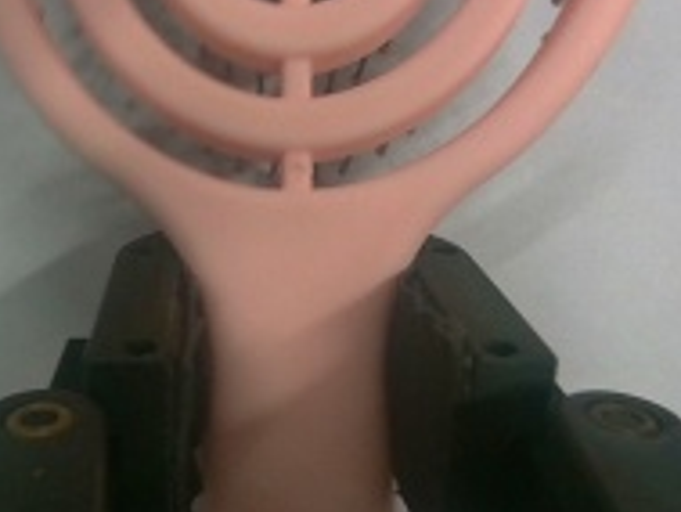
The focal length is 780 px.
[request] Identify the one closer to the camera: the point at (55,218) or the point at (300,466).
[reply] The point at (300,466).
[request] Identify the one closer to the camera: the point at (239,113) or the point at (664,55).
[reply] The point at (239,113).
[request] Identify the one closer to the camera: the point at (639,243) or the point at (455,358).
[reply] The point at (455,358).
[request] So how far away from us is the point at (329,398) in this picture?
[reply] 0.081m.
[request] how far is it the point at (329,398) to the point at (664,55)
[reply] 0.078m.
